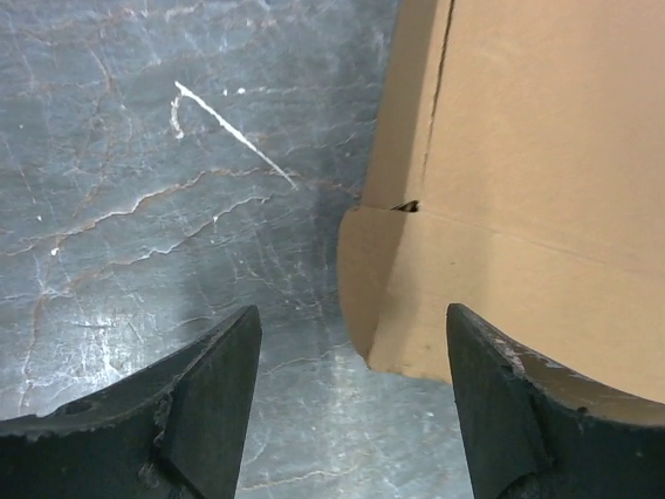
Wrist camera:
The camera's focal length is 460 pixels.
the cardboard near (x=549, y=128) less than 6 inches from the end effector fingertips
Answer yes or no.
Yes

